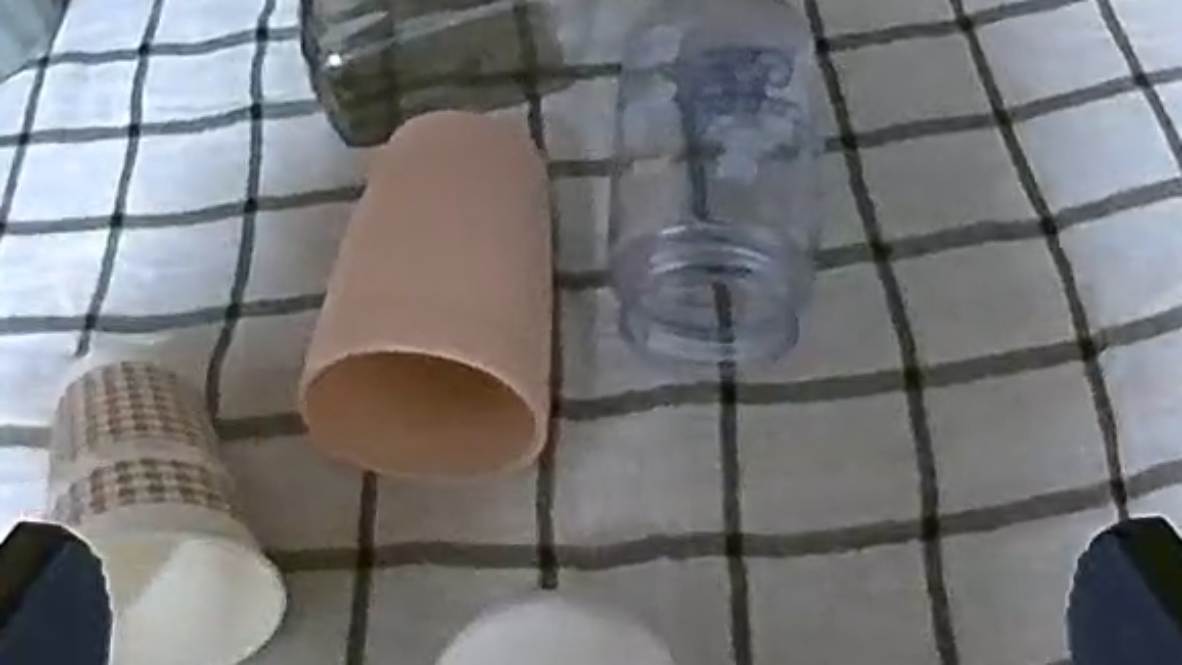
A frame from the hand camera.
Cutting the photo along a vertical line between the plaid paper cup seen at <158, 516> and the tan cup seen at <436, 312>, which half, left or right, would the tan cup seen at <436, 312> end up in?
(a) right (b) left
a
Suppose the picture is mirrored left-to-right. Is the plaid paper cup seen at <158, 516> then to the right or left of the tan cup seen at <436, 312>?
(a) right (b) left
a
